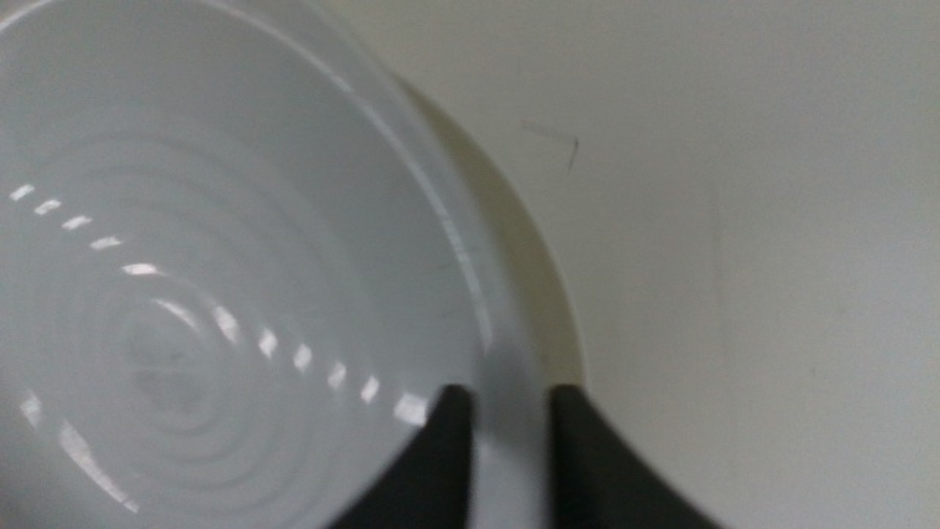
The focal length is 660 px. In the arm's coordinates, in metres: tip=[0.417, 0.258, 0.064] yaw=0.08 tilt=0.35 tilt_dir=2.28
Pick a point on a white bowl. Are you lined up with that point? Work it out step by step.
White bowl: pixel (426, 250)
Spot straight below the gripper: (533, 386)
Gap right in the image ≈ -0.022 m
Gap up in the image ≈ 0.032 m
Image right, in the arm's axes = (cos(yaw), sin(yaw)) = (cos(0.08), sin(0.08)) = (0.997, 0.080)
Image up, in the arm's axes = (-sin(yaw), cos(yaw)) = (-0.080, 0.997)
Move = gap right × image right + gap up × image up = -0.022 × (0.997, 0.080) + 0.032 × (-0.080, 0.997) = (-0.024, 0.030) m
Target = tip + move = (0.417, 0.258) + (-0.024, 0.030) = (0.393, 0.288) m
Length of the move = √((-0.024)² + 0.030²) = 0.038 m
Lined up (within 0.02 m)? 0.038 ≥ 0.02, so no
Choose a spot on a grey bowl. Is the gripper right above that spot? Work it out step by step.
Grey bowl: pixel (193, 294)
Spot straight below the gripper: (533, 386)
Gap right in the image ≈ -0.077 m
Gap up in the image ≈ 0.021 m
Image right, in the arm's axes = (cos(yaw), sin(yaw)) = (cos(0.08), sin(0.08)) = (0.997, 0.080)
Image up, in the arm's axes = (-sin(yaw), cos(yaw)) = (-0.080, 0.997)
Move = gap right × image right + gap up × image up = -0.077 × (0.997, 0.080) + 0.021 × (-0.080, 0.997) = (-0.078, 0.015) m
Target = tip + move = (0.417, 0.258) + (-0.078, 0.015) = (0.339, 0.273) m
Length of the move = √((-0.078)² + 0.015²) = 0.079 m
Lined up (within 0.02 m)? 0.079 ≥ 0.02, so no
